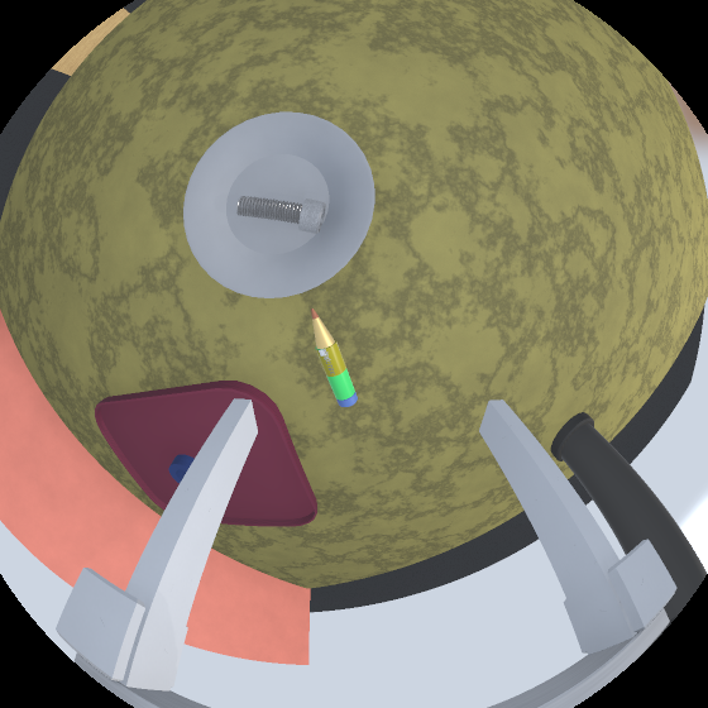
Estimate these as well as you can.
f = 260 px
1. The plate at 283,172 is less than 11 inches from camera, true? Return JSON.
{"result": true}
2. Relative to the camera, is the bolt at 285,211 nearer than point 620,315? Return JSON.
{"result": true}
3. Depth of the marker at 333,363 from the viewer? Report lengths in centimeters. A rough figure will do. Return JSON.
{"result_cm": 21}
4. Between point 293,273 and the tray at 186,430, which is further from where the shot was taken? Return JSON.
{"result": "tray at 186,430"}
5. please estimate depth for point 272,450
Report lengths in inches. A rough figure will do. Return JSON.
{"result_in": 11}
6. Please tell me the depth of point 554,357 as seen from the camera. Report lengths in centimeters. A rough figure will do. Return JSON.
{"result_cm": 25}
